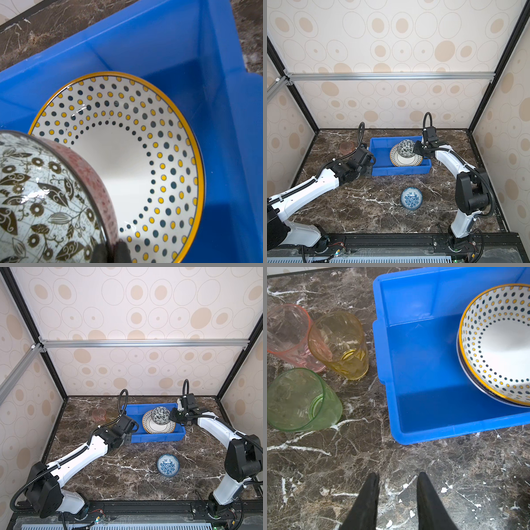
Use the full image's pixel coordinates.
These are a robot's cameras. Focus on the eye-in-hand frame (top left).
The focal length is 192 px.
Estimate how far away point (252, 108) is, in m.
0.113
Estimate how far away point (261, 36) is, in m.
0.196
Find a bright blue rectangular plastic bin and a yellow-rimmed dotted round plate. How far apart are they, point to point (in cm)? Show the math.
Bright blue rectangular plastic bin: pixel (219, 63), depth ≈ 12.6 cm
Yellow-rimmed dotted round plate: pixel (133, 158), depth ≈ 20.6 cm
Offset across the image ≈ 8.0 cm
Depth offset = 20.6 − 12.6 = 8.0 cm
Total distance = √(offset across the image² + depth offset²) = √(8.0² + 8.0²) = 11.3 cm
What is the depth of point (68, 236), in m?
0.150
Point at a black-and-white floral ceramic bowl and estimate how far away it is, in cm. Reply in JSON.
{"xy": [21, 211], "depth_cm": 15.2}
